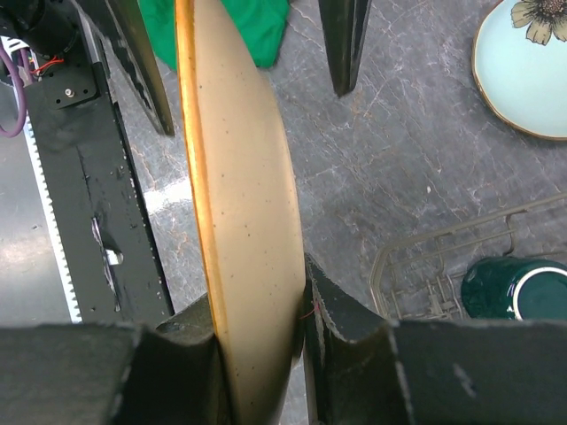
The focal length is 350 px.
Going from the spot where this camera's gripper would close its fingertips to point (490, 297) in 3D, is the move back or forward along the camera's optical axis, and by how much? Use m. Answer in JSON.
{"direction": "forward", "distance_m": 0.199}

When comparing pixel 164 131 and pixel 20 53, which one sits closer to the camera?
pixel 164 131

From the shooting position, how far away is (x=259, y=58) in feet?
1.46

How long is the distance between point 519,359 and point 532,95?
0.50m

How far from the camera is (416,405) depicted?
0.04m

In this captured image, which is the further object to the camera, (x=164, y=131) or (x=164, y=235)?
(x=164, y=235)

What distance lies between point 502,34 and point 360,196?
27.0 centimetres

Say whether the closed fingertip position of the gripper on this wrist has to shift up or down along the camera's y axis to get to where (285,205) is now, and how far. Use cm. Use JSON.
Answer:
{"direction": "up", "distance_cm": 2.3}

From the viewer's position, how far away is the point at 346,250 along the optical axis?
1.410 ft

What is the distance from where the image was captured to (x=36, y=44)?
0.44 metres

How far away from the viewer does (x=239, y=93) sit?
8.8cm

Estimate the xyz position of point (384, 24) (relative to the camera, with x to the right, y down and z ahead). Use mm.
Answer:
(136, -249, 452)

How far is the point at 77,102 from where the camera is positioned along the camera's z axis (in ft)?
1.53

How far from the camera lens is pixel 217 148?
7.3 centimetres

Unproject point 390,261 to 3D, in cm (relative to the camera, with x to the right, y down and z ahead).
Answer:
(13.3, 5.9, 42.5)

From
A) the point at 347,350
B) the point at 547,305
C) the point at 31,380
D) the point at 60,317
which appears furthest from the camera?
the point at 60,317

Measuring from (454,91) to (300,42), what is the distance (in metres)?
0.21

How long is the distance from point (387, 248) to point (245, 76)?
369 millimetres

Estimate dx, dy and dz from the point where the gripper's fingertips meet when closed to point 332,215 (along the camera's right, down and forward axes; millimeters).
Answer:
(65, -18, 286)

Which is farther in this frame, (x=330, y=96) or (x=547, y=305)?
(x=330, y=96)

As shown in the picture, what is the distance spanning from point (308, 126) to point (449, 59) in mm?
201

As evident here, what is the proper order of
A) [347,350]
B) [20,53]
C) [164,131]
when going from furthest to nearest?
[20,53] > [164,131] > [347,350]

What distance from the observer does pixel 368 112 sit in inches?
17.45

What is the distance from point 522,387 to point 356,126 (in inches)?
17.26

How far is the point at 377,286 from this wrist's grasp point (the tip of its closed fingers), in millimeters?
306

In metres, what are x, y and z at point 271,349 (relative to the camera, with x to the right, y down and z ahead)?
(-0.002, 0.032, 0.081)

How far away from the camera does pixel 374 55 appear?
0.45 meters
